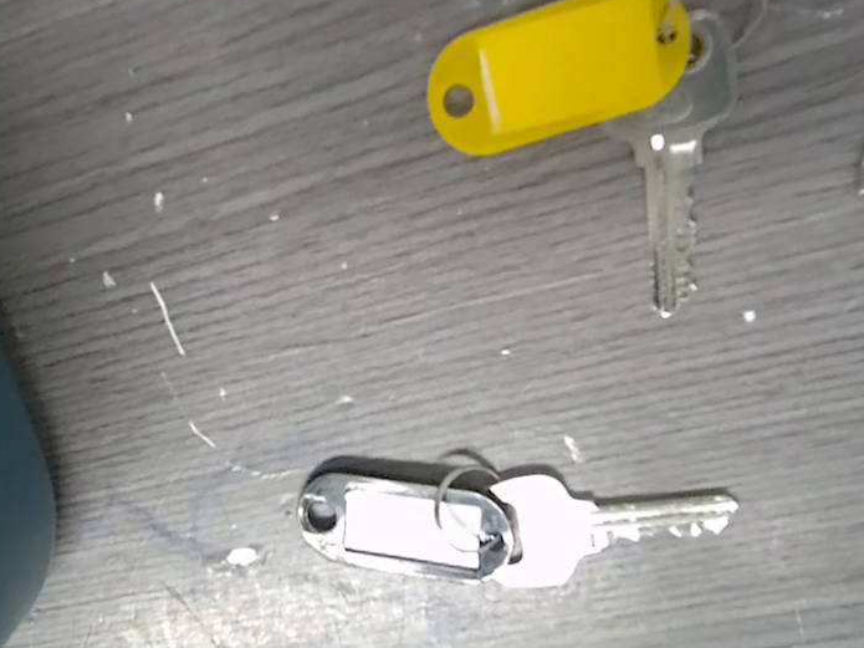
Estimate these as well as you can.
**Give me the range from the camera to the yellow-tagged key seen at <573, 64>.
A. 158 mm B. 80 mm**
A

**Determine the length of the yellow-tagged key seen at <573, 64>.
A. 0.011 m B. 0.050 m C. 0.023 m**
B

